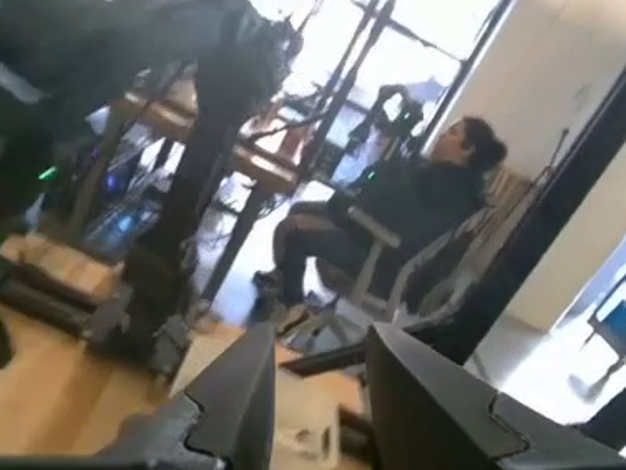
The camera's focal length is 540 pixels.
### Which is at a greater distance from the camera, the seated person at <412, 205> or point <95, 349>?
Comparing how far the seated person at <412, 205> and point <95, 349> are from the camera, the farther is the seated person at <412, 205>.

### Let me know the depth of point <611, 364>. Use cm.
The depth of point <611, 364> is 433 cm.

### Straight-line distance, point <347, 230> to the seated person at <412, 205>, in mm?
The distance separating point <347, 230> and the seated person at <412, 205> is roughly 304 mm.

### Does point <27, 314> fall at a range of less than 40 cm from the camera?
no

